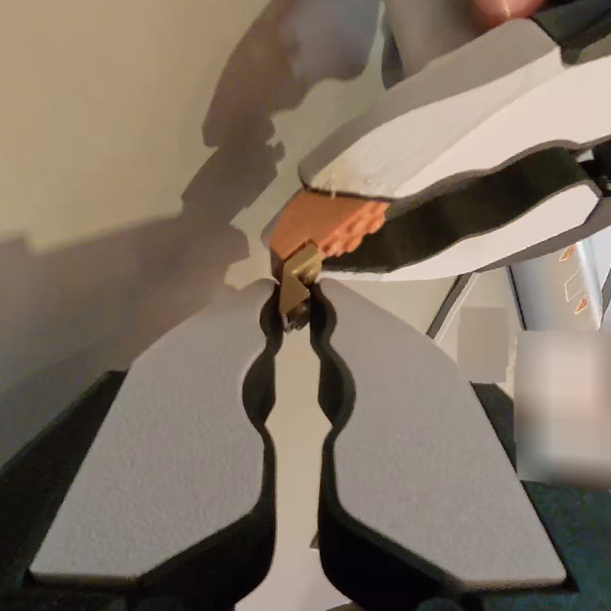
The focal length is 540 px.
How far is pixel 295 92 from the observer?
166 millimetres

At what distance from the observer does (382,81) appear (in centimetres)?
19.6

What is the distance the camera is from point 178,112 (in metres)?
0.137

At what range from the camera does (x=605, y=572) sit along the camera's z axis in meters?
0.064

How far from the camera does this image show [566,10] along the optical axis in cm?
11.3

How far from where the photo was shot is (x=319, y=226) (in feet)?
0.409

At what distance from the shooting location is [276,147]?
6.49 inches
